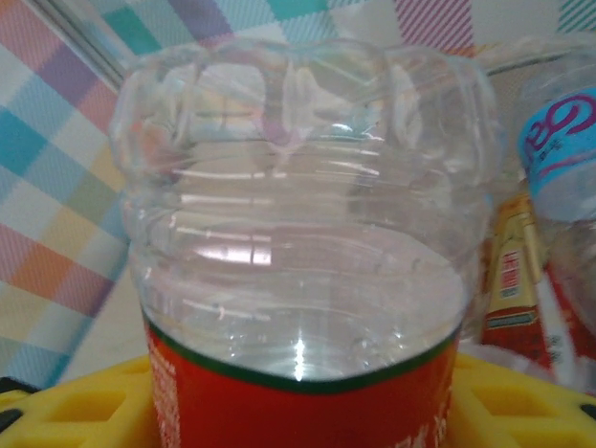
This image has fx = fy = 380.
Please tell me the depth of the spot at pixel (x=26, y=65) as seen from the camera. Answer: 26.1 in
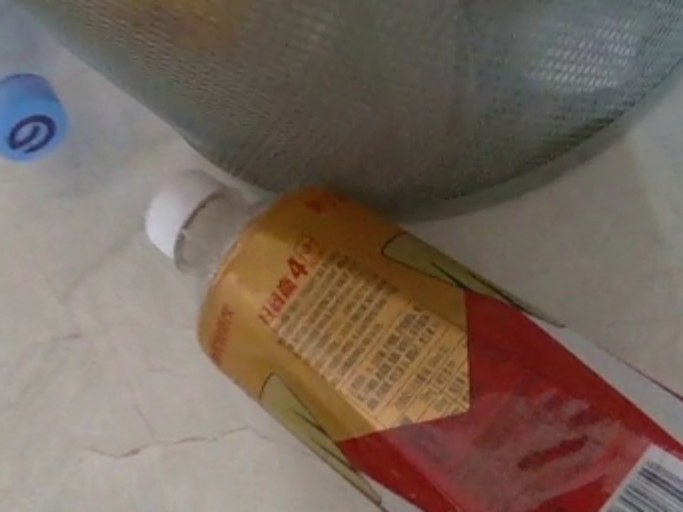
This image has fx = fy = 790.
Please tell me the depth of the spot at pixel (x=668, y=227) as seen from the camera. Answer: 9.9 in
